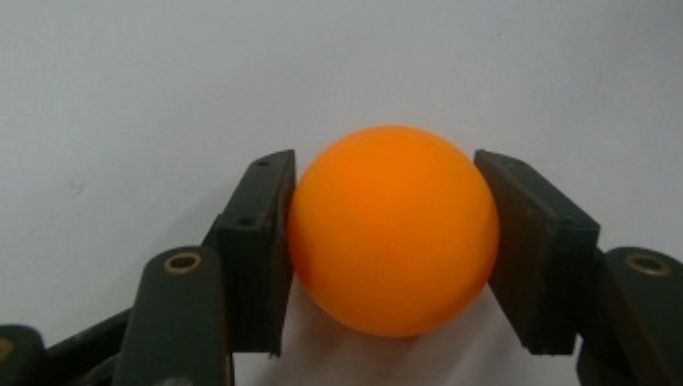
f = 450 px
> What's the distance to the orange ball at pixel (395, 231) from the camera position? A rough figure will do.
3 inches
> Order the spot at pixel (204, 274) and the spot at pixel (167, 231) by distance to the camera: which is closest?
the spot at pixel (204, 274)
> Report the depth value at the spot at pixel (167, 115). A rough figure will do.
5 inches
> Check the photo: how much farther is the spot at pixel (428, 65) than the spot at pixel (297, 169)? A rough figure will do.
1 inch
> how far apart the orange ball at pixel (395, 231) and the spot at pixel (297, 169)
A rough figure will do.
2 inches
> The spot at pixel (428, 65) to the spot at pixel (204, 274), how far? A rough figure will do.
4 inches
